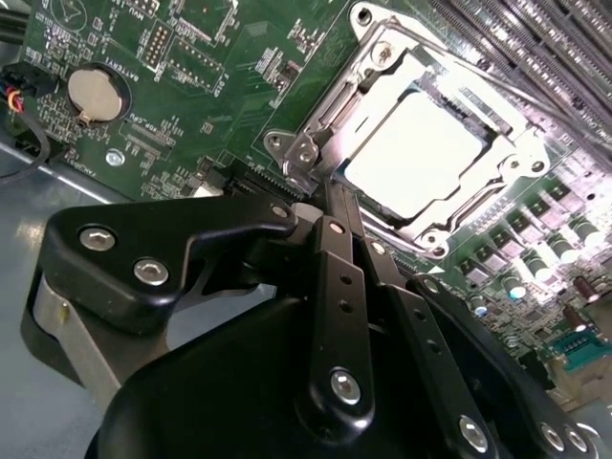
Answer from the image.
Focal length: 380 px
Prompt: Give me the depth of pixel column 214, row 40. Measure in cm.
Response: 13.5 centimeters

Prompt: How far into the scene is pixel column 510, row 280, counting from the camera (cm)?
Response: 18.8 centimeters

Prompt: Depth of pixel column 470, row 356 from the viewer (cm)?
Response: 9.7 centimeters

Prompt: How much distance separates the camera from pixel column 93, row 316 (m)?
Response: 0.070 meters

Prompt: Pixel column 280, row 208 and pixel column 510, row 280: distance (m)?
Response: 0.136 meters

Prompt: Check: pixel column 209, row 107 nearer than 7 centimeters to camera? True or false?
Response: false

